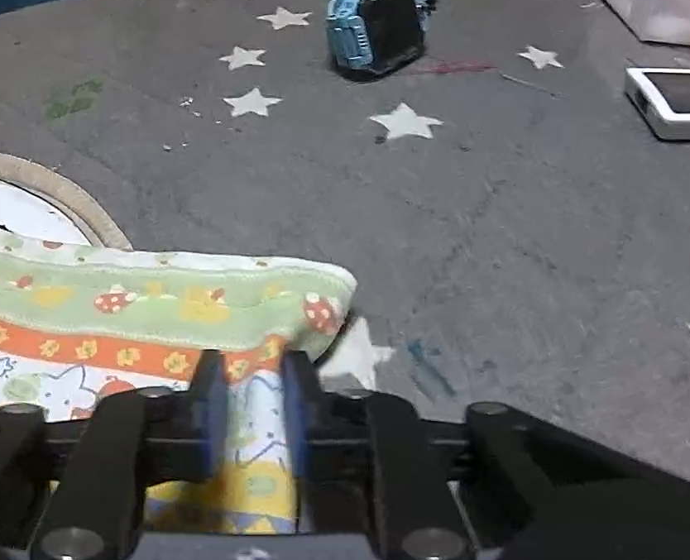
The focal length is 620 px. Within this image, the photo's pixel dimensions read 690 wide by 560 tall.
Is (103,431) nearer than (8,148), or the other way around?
(103,431)

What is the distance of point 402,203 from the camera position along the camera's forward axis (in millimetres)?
229

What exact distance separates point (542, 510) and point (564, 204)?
0.181 meters

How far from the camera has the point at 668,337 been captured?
18.5 centimetres

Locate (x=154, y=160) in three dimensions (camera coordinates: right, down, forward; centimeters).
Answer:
(-8.0, -5.0, 24.9)

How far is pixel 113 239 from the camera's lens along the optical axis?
0.218 metres

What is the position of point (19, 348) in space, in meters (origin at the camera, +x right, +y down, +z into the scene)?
(-0.107, 0.025, 0.185)

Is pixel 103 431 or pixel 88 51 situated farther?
pixel 88 51

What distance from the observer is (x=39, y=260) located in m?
0.211

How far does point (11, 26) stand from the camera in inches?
14.09

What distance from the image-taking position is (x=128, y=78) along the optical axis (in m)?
0.296

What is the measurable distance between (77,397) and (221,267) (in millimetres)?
63

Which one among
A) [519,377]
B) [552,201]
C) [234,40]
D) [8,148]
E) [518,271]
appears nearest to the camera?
[519,377]

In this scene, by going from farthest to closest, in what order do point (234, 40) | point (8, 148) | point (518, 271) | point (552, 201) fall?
point (234, 40)
point (8, 148)
point (552, 201)
point (518, 271)

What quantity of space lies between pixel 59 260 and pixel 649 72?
0.922 ft

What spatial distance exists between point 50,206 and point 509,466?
21.5cm

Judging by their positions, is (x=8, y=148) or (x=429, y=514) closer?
(x=429, y=514)

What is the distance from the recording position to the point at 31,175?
0.244m

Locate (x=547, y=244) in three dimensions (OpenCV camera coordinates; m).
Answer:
(0.073, -0.011, 0.214)

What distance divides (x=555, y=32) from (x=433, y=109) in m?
0.117

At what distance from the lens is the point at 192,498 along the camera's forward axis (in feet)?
0.489

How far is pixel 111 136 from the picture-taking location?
10.31 inches
